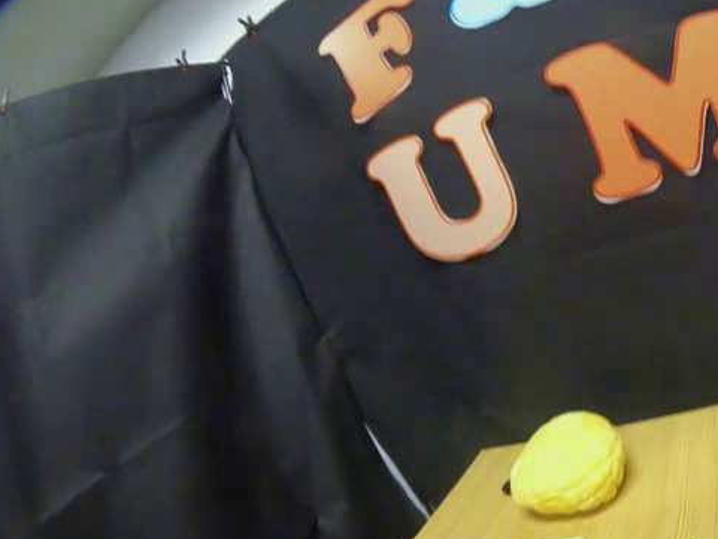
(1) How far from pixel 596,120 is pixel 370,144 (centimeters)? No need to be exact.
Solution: around 48 cm
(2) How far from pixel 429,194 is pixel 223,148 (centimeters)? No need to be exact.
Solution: around 65 cm
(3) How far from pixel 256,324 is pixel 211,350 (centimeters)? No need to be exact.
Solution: around 14 cm
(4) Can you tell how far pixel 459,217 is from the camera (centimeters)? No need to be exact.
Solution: around 92 cm
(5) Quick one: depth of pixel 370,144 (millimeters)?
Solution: around 1032 mm
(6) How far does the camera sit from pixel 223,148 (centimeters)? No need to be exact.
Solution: around 128 cm
